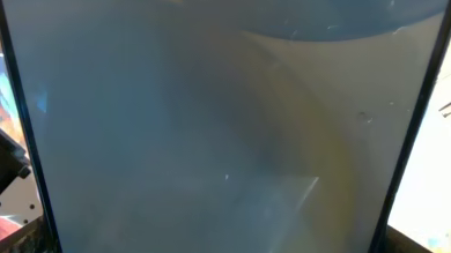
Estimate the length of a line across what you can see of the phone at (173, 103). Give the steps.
Real size ~ 7.8 cm
Edge pixels: (17, 103), (426, 103)
Apparent size = 426 - 17 = 409 px
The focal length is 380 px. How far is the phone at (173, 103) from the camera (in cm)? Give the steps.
Distance = focal length * real size / apparent size = 380 * 7.8 / 409 = 7.2 cm
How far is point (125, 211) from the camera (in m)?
0.08
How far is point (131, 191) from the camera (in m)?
0.08
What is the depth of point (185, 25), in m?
0.07
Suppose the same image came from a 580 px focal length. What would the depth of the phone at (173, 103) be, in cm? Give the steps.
Distance = focal length * real size / apparent size = 580 * 7.8 / 409 = 11.1 cm
